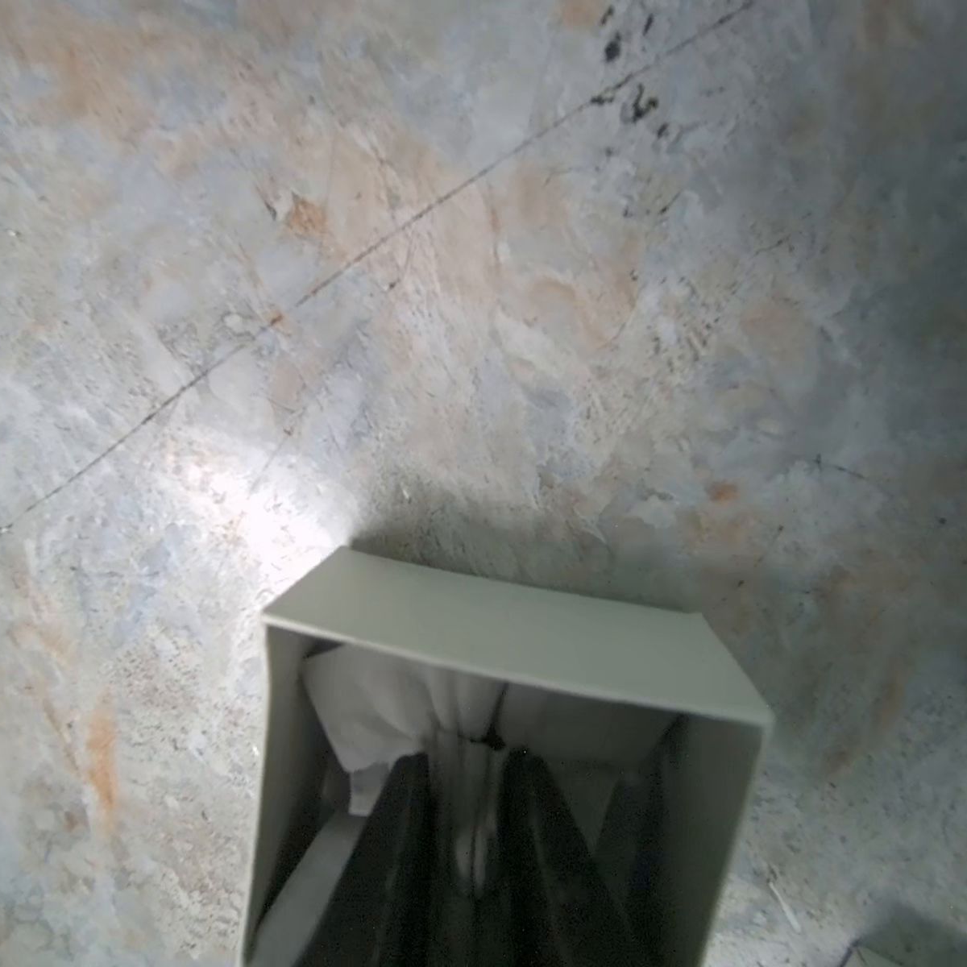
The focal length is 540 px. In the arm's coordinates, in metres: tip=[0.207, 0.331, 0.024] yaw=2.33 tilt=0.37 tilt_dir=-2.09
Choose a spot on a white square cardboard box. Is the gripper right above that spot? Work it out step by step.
White square cardboard box: at (355, 595)
Where the gripper would land: (461, 788)
Offset right in the image: about -0.019 m
Offset up in the image: about 0.031 m
Image right, in the arm's axes = (cos(yaw), sin(yaw)) = (cos(2.33), sin(2.33)) = (-0.688, 0.725)
Image up, in the arm's axes = (-sin(yaw), cos(yaw)) = (-0.725, -0.688)
Move = offset right * image right + offset up * image up = -0.019 * (-0.688, 0.725) + 0.031 * (-0.725, -0.688) = (-0.009, -0.035) m
New position = tip + move = (0.207, 0.331) + (-0.009, -0.035) = (0.198, 0.296) m
Length of the move = sqrt((-0.009)^2 + (-0.035)^2) = 0.036 m
Lined up (within 0.02 m)? 0.036 >= 0.02, so no
